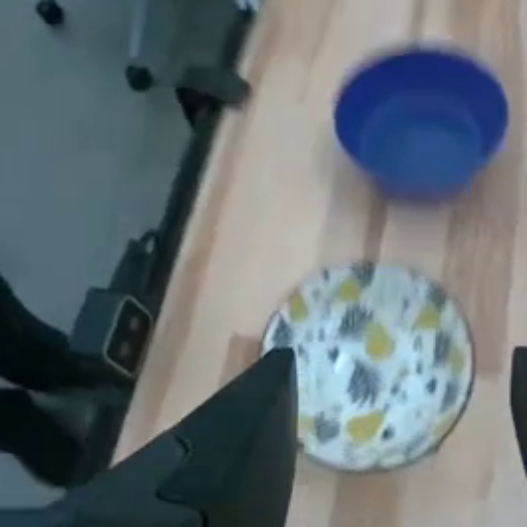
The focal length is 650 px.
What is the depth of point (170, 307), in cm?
43.5
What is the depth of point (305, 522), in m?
0.37
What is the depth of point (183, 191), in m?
0.47
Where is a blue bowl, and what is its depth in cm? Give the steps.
Location: (422, 104)
Edge pixels: (367, 172), (477, 62)
Span in pixels = sqrt((477 - 367)^2 + (172 - 62)^2) = 156 px
Actual span ≈ 10.8 cm
Distance from the camera = focal length * actual span / span in pixels = 650 * 10.8 / 156 = 45.0 cm
